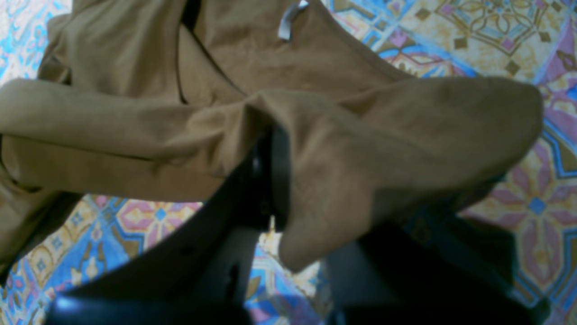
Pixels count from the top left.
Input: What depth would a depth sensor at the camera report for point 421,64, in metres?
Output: It's about 0.161 m away.
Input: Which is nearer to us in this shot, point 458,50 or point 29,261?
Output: Point 458,50, by the look of it.
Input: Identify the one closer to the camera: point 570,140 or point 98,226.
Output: The closer one is point 570,140.
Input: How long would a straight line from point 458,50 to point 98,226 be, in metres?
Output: They're about 0.301 m apart.
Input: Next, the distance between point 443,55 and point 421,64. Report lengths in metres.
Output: Approximately 0.014 m.
